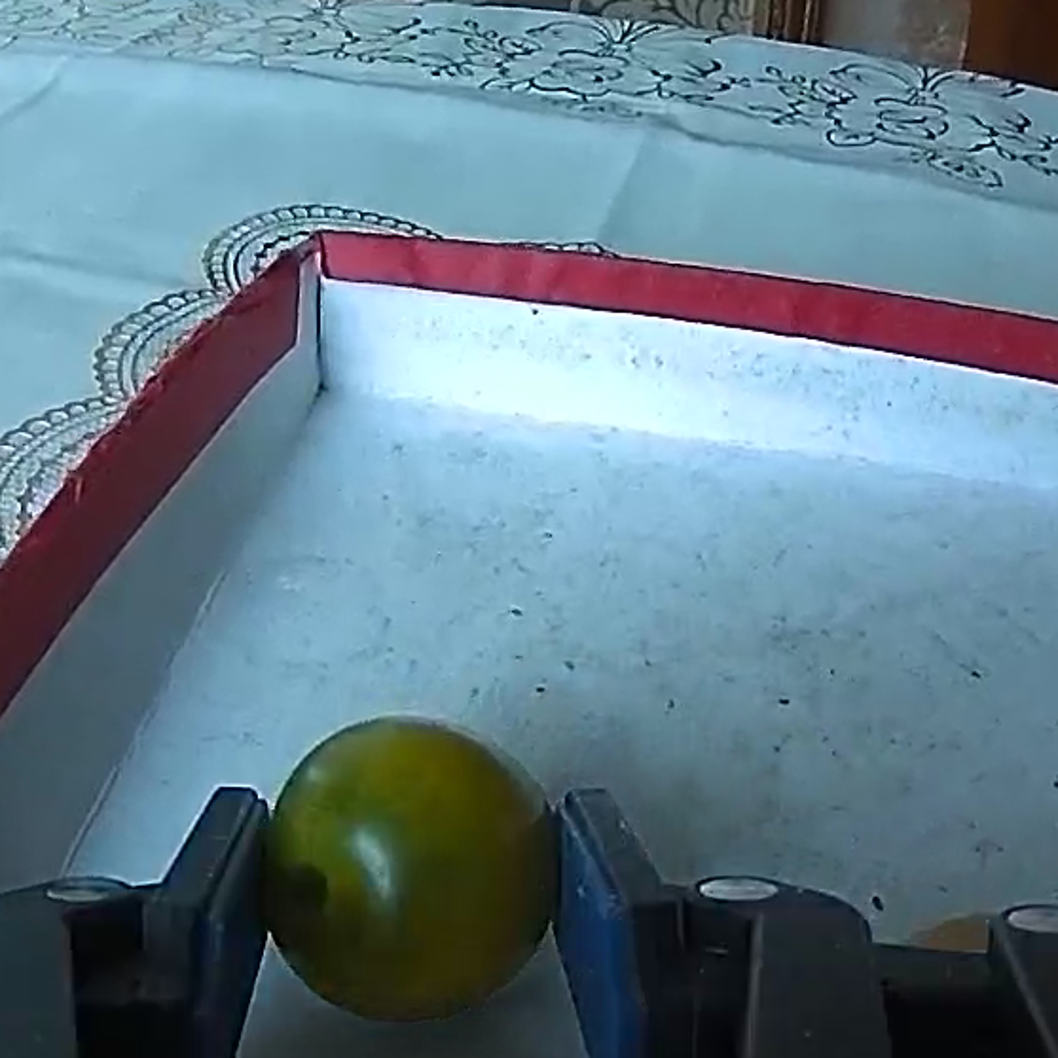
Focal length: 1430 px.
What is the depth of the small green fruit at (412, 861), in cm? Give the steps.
Real span ≈ 3.1 cm
Opposite edges: (395, 1023), (427, 721)
Apparent span = √((427 − 395)² + (1023 − 721)²) = 304 px
Distance from the camera = focal length × real span ÷ apparent span = 1430 × 3.1 ÷ 304 = 14.6 cm
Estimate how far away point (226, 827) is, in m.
0.14
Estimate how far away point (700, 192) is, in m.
0.40
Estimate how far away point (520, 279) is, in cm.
27.1
